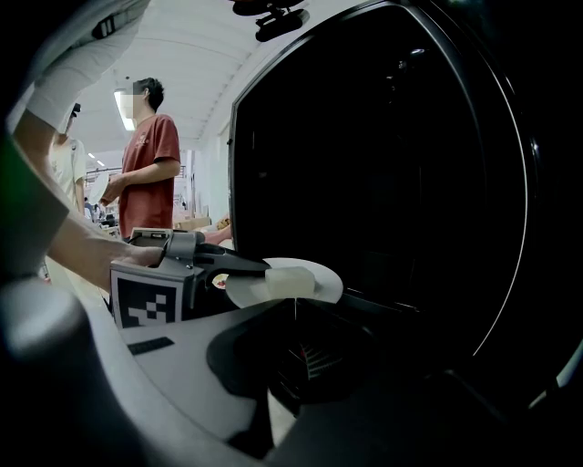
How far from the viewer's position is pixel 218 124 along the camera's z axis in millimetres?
2219

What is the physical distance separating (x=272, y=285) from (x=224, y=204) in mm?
2650

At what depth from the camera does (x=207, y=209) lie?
2901 mm

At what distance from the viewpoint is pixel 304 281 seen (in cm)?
15.3

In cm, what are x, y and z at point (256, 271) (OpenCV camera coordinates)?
(-4.8, 4.7, 16.6)

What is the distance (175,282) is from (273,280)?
0.094 metres

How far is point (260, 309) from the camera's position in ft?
0.255

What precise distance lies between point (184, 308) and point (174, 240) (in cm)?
6.6

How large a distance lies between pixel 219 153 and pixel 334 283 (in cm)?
318.1

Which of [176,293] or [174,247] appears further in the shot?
[174,247]

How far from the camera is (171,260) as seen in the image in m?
0.098

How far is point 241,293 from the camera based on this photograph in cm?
14.1

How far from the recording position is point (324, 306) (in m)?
0.086

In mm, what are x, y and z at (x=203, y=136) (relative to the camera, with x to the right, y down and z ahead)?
(-2352, -2511, 2729)

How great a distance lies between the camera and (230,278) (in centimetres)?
15.4
